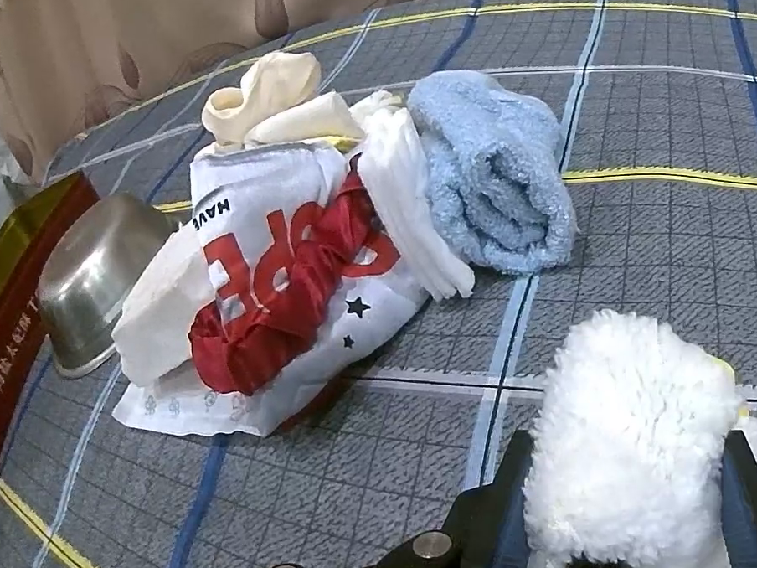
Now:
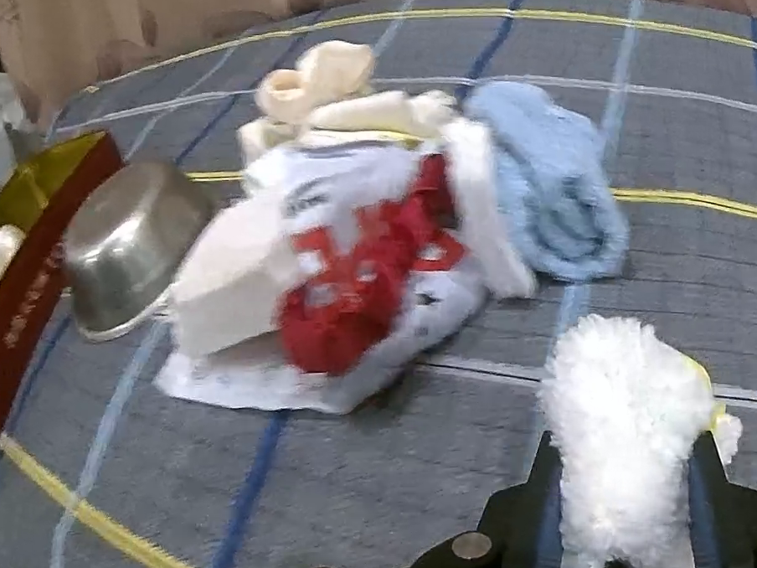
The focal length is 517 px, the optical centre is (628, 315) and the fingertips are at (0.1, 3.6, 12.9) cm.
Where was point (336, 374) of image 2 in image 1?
[250, 394]
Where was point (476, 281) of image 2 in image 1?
[412, 283]
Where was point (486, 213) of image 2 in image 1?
[404, 204]
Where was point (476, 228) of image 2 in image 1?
[395, 222]
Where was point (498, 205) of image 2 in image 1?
[423, 196]
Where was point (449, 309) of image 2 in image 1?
[379, 315]
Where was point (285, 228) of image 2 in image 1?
[202, 243]
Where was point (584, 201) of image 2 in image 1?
[516, 180]
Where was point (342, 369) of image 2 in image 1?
[256, 388]
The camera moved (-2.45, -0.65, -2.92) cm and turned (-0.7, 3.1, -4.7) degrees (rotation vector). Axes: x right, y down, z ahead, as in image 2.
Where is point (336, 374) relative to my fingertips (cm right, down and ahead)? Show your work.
In image 1: (250, 394)
Lens distortion: too large to triangulate
Depth ≈ 13.8 cm
Right of the camera ≈ -8.9 cm
Down from the camera ≈ 1.8 cm
From the fingertips = (right, down, depth) − fingertips = (-8.9, 1.8, 13.8) − (0.1, 3.6, 12.9) = (-9.0, -1.8, 0.9) cm
Is that point where the fingertips would close? no
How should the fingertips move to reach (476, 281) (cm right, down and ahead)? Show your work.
In image 1: (412, 283)
Lens distortion: too large to triangulate
Depth ≈ 19.6 cm
Right of the camera = (x − centre x) × depth / focal length = (476 − 628) × 19.6 / 517 = -5.8 cm
Down from the camera = (y − centre y) × depth / focal length = (281 − 315) × 19.6 / 517 = -1.3 cm
From the fingertips = (right, down, depth) − fingertips = (-5.8, -1.3, 19.6) − (0.1, 3.6, 12.9) = (-5.9, -4.9, 6.7) cm
Is that point where the fingertips would close? no
